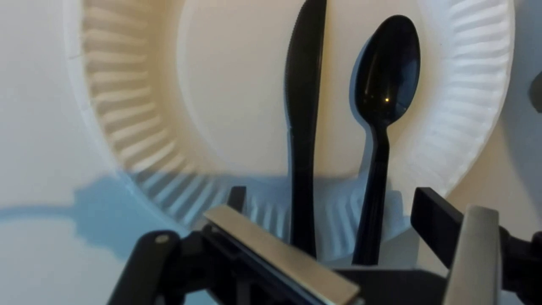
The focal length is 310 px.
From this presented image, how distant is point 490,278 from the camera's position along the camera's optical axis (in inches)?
3.19

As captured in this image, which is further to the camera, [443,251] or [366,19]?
[366,19]

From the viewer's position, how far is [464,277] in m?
0.080

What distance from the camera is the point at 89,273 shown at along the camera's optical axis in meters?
0.176

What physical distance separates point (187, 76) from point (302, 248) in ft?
0.363

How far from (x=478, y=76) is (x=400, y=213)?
0.293ft

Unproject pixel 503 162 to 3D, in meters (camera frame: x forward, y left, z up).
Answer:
(0.206, -0.153, -0.005)

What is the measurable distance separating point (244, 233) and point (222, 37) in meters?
0.104

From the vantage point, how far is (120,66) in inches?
5.62

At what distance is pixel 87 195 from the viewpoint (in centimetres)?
16.6

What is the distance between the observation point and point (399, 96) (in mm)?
167

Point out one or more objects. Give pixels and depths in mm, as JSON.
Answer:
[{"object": "black plastic spoon", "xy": [387, 76], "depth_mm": 164}, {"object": "white paper plate", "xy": [237, 93], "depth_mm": 165}, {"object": "black plastic knife", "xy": [304, 97], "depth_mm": 164}]

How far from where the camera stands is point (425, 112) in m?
0.185

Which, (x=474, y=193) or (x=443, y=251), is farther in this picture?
(x=474, y=193)

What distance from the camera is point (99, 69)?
13.9 cm

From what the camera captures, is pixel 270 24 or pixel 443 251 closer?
pixel 443 251

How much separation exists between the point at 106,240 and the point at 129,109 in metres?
0.078

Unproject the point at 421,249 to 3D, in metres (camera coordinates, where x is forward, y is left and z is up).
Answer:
(0.211, -0.101, -0.065)
